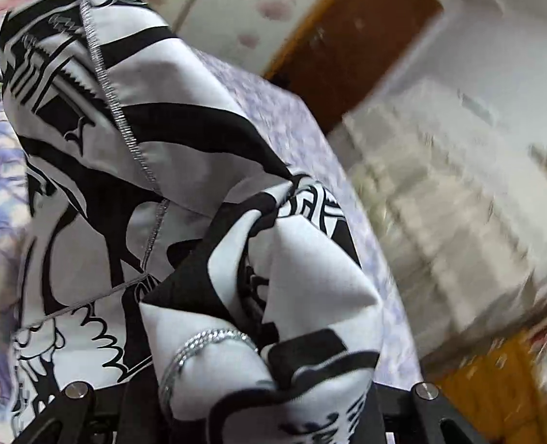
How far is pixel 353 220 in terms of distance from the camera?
0.815 meters

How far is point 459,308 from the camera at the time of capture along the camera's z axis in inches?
37.83

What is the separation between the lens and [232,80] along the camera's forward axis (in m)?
1.179

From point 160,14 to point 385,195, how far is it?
5.903 feet

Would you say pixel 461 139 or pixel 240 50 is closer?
pixel 461 139

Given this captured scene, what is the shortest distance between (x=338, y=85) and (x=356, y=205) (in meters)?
2.084

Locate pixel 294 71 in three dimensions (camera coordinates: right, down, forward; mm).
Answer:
(206, -1336, 2406)

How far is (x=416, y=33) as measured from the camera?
2.192m

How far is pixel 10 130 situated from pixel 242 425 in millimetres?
566

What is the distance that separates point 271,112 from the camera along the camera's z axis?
1095 millimetres

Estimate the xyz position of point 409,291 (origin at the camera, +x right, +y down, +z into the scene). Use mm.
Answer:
(578, 281, 1139)

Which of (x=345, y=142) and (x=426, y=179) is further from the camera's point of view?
(x=345, y=142)

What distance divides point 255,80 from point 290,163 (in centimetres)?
74.1

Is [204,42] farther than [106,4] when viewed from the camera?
Yes

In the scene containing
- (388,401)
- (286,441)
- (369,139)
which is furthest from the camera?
(369,139)

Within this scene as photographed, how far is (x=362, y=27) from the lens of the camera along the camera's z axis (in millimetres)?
2160

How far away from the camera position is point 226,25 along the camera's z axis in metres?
1.698

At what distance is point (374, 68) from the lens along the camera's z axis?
2.456 metres

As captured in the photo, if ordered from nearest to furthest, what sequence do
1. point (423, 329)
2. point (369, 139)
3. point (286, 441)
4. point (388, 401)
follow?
point (286, 441), point (388, 401), point (423, 329), point (369, 139)

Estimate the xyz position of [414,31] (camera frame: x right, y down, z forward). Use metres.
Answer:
(1.382, -1.814, 2.183)

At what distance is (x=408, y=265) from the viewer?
117.9cm

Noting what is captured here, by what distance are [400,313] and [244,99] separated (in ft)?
2.973

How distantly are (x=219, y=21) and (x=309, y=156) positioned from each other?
141.7 cm
